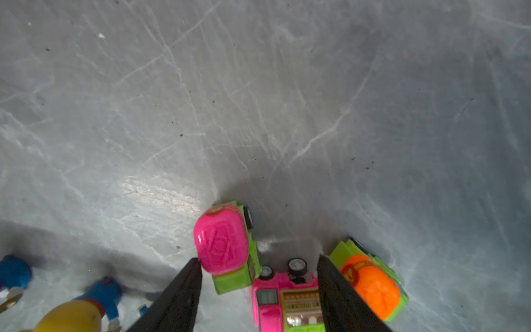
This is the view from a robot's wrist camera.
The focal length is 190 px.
[request] False or true: from the camera, it is false that the pink-domed truck at (224,246) is left of the orange-domed truck at (373,287)?
[reply] false
[request] To centre the orange-domed truck at (373,287) in the next shot, should the wrist yaw right or left?
[reply] right
